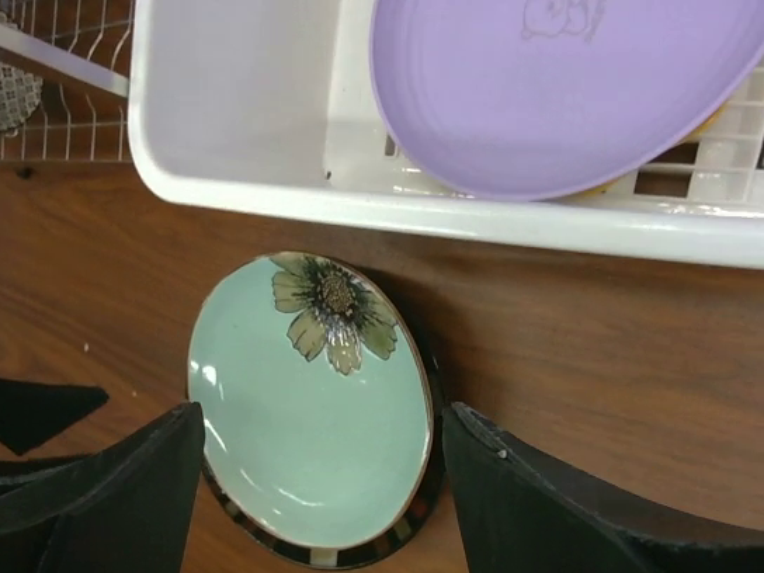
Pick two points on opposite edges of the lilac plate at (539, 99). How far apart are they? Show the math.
Physical size ≈ 16.8 cm
Edge pixels: (377, 100), (725, 100)
Apparent size = 725 - 377 = 348 px
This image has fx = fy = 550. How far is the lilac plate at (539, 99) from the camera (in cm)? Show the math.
Distance = focal length · physical size / apparent size = 550 · 16.8 / 348 = 26.6 cm
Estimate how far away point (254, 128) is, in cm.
32.3
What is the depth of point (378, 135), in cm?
36.0
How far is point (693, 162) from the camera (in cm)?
27.1
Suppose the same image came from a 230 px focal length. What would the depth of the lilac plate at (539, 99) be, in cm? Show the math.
Distance = focal length · physical size / apparent size = 230 · 16.8 / 348 = 11.1 cm
